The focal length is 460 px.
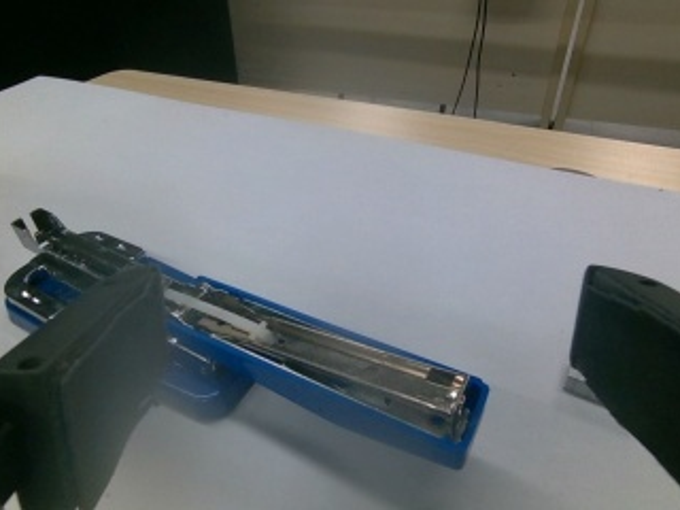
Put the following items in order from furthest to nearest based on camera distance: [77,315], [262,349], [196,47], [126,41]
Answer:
[196,47]
[126,41]
[262,349]
[77,315]

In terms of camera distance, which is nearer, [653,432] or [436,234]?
[653,432]

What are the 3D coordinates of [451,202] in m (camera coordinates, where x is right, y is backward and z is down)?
(0.063, -0.264, -0.030)

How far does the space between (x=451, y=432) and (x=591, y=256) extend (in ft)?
0.47

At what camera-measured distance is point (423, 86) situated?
4.519 feet

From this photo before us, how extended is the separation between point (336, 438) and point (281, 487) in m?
0.02

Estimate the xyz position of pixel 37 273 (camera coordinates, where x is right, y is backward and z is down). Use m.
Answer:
(-0.138, -0.206, 0.008)

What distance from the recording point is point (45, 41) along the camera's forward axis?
0.80 meters

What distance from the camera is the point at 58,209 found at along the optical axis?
0.931 feet

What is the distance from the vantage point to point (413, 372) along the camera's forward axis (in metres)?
0.13

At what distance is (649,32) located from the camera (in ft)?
3.67

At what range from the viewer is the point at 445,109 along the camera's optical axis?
1414 millimetres

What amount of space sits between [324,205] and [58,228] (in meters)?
0.14

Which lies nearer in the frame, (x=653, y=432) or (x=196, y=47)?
(x=653, y=432)

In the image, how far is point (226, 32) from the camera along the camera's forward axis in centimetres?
121.1

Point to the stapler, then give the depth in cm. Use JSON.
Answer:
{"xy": [302, 351], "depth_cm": 14.6}

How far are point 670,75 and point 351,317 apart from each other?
1336 millimetres

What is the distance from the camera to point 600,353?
8.2 cm
